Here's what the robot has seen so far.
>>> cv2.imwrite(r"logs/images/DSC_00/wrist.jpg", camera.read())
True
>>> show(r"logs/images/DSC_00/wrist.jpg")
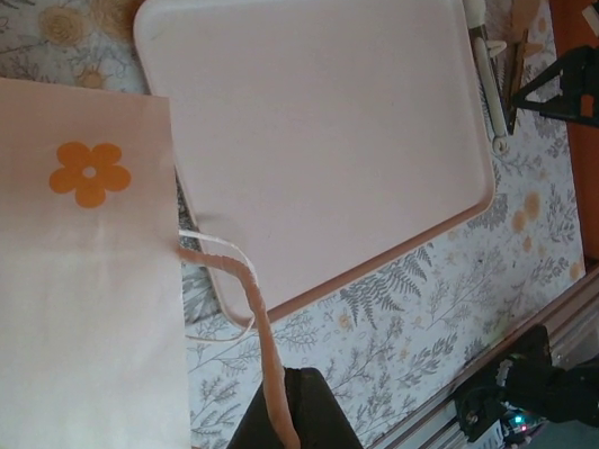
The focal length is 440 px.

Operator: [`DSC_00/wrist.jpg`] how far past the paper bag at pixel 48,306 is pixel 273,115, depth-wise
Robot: Close to 24.9 cm.
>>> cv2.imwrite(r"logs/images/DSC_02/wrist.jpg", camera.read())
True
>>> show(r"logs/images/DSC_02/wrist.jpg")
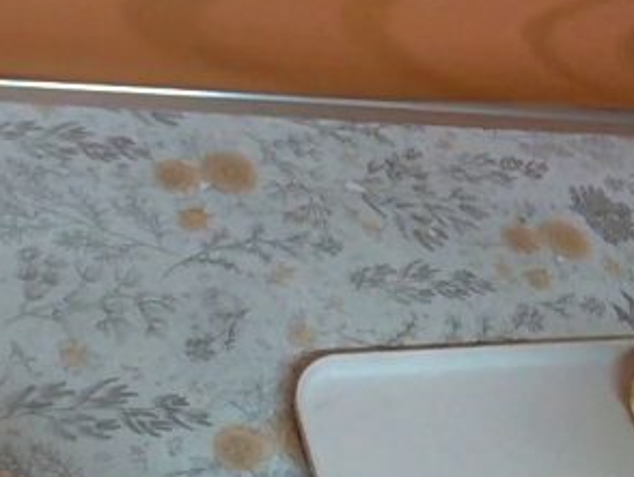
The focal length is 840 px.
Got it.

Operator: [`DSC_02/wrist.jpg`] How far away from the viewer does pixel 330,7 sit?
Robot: Pixel 330,7 sits about 64.5 cm away.
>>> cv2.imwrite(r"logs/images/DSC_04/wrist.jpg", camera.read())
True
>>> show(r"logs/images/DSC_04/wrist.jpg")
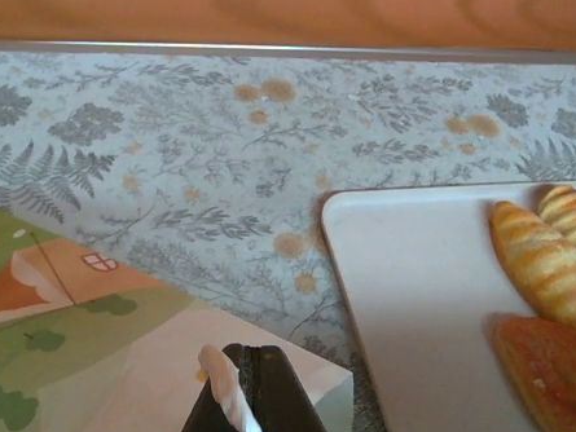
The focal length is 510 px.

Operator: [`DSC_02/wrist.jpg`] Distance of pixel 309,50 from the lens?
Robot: Estimated at 66.6 cm.
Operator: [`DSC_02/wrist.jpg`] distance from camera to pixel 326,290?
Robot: 54.2 cm or so.
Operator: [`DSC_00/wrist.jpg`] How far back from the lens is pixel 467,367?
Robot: It's roughly 54.0 cm from the lens.
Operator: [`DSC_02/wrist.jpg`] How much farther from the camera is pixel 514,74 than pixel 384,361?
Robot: 24.6 cm behind.
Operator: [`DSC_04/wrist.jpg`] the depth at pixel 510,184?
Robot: Estimated at 58.5 cm.
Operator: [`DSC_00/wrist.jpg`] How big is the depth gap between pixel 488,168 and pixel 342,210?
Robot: It's 12.2 cm deeper.
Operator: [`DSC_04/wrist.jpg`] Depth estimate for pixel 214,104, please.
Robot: The depth is 54.9 cm.
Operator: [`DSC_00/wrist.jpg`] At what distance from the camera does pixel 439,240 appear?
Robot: Close to 50.7 cm.
